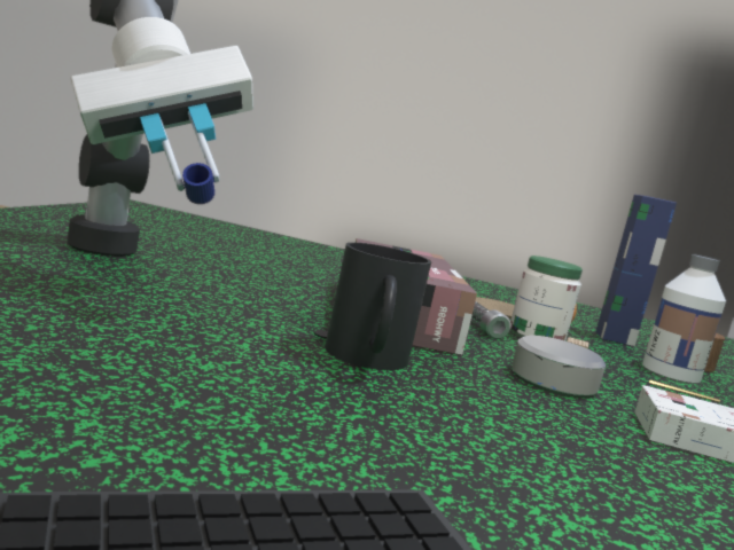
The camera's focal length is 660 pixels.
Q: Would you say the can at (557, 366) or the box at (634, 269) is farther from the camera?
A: The box is further away.
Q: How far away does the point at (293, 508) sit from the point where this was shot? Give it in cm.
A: That's 30.1cm.
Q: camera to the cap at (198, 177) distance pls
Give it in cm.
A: Roughly 57.7cm from the viewpoint.
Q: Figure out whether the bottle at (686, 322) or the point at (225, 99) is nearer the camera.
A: It looks like the point at (225, 99) is nearer.
